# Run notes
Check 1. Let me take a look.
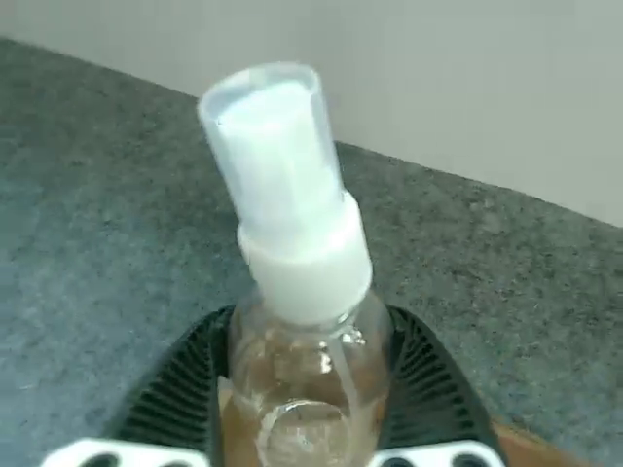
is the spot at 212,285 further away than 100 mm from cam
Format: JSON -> {"value": true}
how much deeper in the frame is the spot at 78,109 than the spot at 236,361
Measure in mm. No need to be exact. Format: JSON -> {"value_mm": 197}
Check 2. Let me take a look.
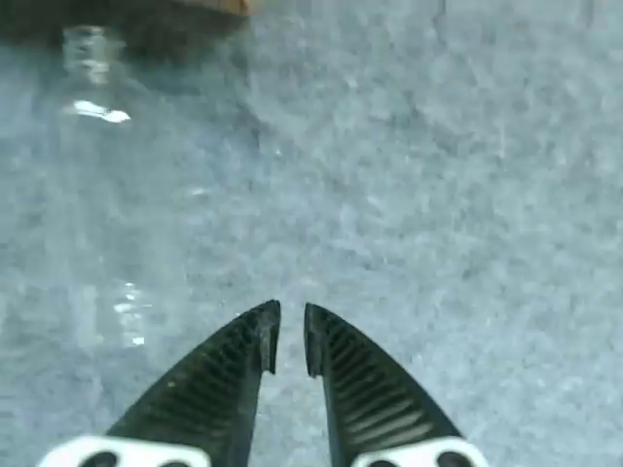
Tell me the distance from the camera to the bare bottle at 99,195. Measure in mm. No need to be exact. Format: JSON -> {"value_mm": 180}
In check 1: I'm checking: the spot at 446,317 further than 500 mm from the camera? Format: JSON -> {"value": false}
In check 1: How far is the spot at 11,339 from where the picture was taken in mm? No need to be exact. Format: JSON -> {"value_mm": 205}
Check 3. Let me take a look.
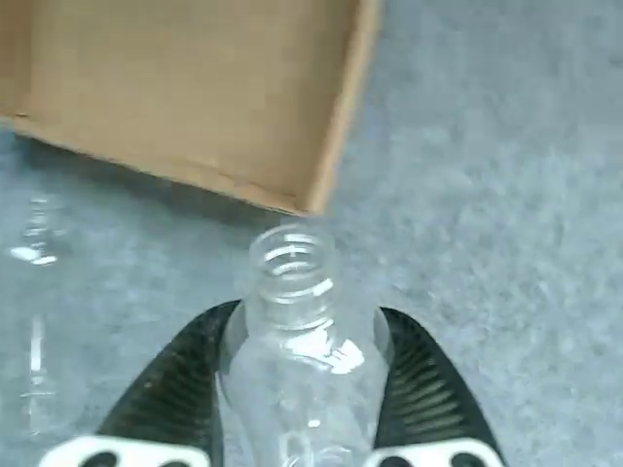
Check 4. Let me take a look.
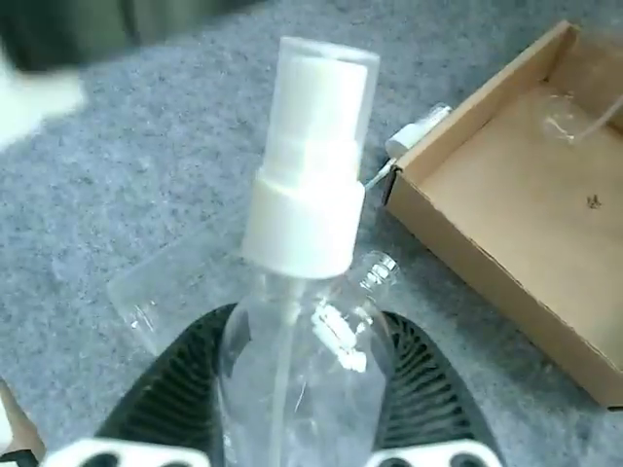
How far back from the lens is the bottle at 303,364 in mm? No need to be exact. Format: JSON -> {"value_mm": 101}
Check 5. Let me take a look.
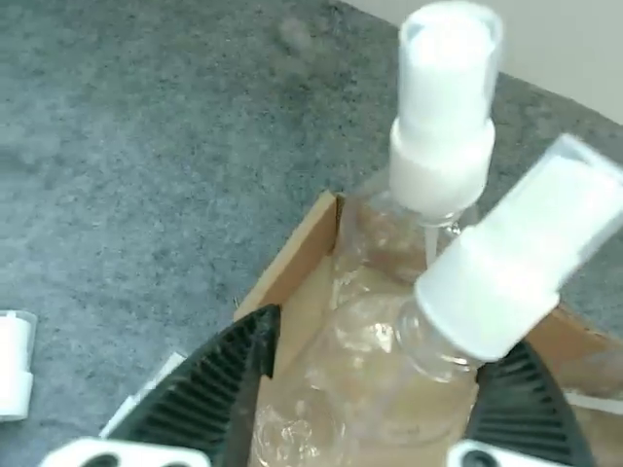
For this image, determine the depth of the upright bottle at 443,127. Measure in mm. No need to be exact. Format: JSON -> {"value_mm": 86}
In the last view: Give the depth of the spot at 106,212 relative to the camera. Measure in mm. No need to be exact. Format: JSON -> {"value_mm": 212}
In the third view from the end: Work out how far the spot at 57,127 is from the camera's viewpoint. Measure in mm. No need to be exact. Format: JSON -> {"value_mm": 206}
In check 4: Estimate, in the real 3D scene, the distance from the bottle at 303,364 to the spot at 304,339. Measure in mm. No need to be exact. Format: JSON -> {"value_mm": 6}
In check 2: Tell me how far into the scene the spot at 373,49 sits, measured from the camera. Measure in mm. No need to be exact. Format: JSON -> {"value_mm": 166}
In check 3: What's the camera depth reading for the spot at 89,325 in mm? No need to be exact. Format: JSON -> {"value_mm": 225}
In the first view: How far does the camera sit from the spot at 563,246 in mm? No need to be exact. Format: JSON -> {"value_mm": 240}
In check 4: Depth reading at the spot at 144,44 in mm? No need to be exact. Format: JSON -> {"value_mm": 294}
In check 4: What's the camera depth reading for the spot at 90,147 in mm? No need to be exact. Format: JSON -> {"value_mm": 260}
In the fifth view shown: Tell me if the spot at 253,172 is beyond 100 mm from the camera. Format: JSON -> {"value": true}
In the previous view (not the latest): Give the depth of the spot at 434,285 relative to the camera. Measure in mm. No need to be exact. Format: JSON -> {"value_mm": 229}
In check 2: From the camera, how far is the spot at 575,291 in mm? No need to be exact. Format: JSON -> {"value_mm": 191}
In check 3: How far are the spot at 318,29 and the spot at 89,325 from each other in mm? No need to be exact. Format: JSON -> {"value_mm": 184}
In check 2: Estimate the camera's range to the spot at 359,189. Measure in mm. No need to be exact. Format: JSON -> {"value_mm": 179}
